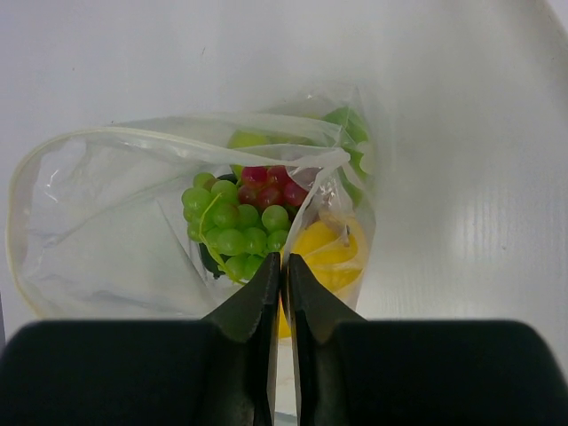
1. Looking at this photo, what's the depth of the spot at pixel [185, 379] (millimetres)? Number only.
37
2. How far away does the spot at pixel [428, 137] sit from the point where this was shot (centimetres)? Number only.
29.0
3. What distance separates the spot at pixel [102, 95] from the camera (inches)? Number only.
17.8
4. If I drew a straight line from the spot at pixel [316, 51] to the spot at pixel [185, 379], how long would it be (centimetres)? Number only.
34.0
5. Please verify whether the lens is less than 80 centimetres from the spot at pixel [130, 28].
Yep.
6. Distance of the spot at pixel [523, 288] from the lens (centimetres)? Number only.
26.9
